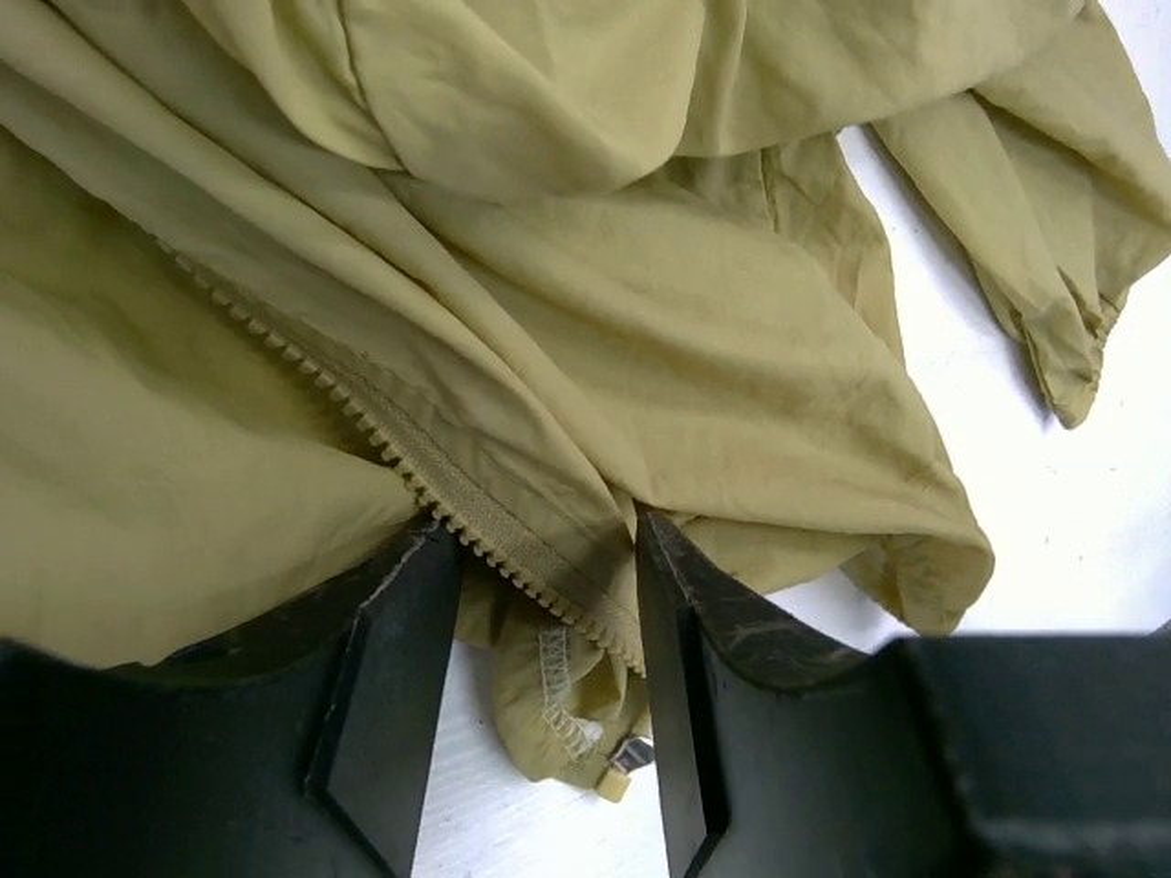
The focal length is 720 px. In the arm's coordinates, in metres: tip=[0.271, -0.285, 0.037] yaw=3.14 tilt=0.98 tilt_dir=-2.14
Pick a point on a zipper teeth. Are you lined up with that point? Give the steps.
Zipper teeth: pixel (330, 385)
Going straight down, the gripper lands at: (545, 526)
Offset right in the picture ≈ -0.045 m
Offset up in the picture ≈ 0.030 m
Picture right, in the arm's axes = (cos(yaw), sin(yaw)) = (cos(3.14), sin(3.14)) = (-1.000, 0.002)
Picture up, in the arm's axes = (-sin(yaw), cos(yaw)) = (-0.002, -1.000)
Move = offset right × picture right + offset up × picture up = -0.045 × (-1.000, 0.002) + 0.030 × (-0.002, -1.000) = (0.045, -0.030) m
Goal = tip + move = (0.271, -0.285) + (0.045, -0.030) = (0.316, -0.315) m
Distance to move = √(0.045² + (-0.030)²) = 0.054 m
Lined up (within 0.02 m)? 0.054 ≥ 0.02, so no
